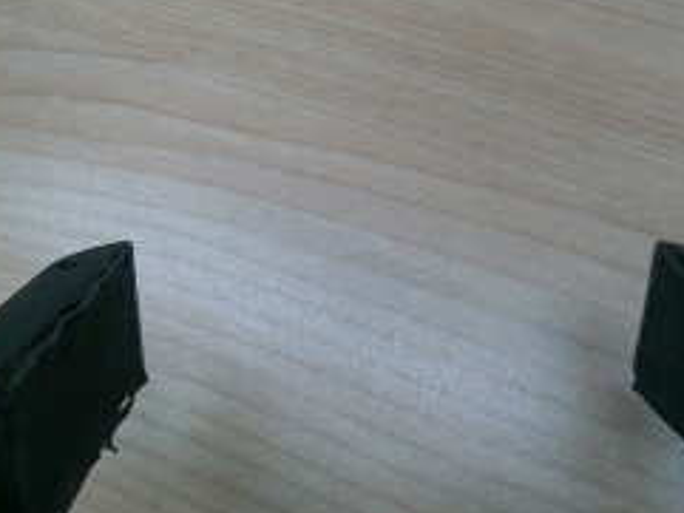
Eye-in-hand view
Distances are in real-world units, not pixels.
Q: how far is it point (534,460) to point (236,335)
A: 6.0 cm
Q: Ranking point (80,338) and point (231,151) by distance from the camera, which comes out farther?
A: point (231,151)
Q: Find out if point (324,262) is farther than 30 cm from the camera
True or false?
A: false
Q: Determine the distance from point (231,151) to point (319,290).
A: 3.9 cm
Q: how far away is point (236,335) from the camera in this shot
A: 12.3 cm
